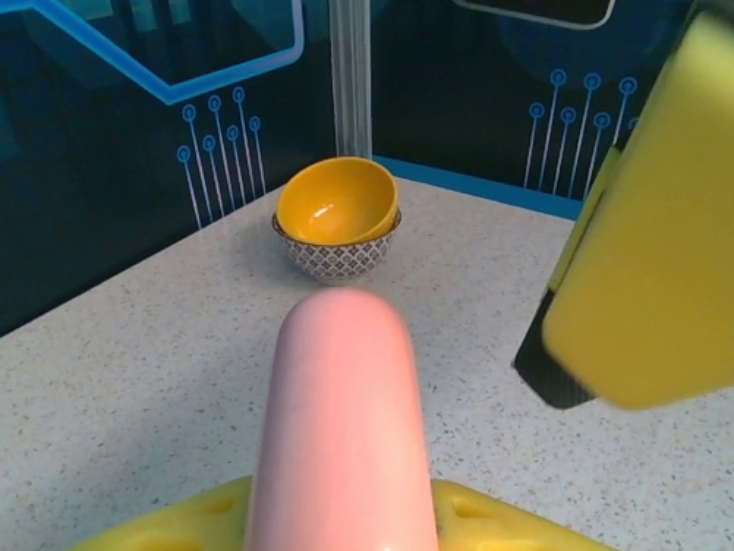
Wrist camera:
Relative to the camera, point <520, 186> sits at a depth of 737mm.
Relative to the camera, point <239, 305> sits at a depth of 521mm.
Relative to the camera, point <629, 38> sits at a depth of 595mm.
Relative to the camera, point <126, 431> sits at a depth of 393mm.
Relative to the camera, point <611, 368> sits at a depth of 69mm.
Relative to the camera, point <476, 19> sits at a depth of 672mm.
